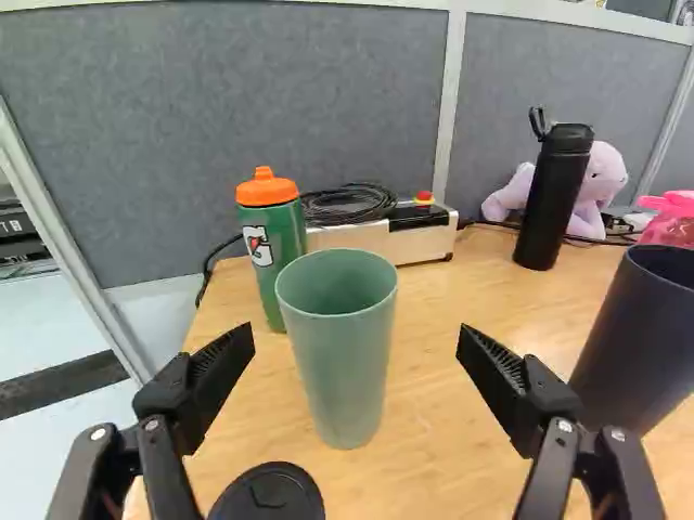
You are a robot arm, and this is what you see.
Toward which side of the frame must the black flask be moved to get to the green cup? Say left or right.

Left

Direction check: does moving the green bottle to the black flask mean going left or right in the image?

Right

Would the gripper, opening to 1 inch, be too small for the green cup? Write 1 for yes and 0 for no.

1

Which horizontal direction does the black disc take toward the black flask in this image, right or left?

Right

In screen terms, is the green bottle up or down from the black disc?

Up

in terms of distance from the camera, is the black flask farther or closer than the black disc?

Farther

Moving the green cup so it sits at the black flask: farther from the camera, or closer to the camera?

Farther

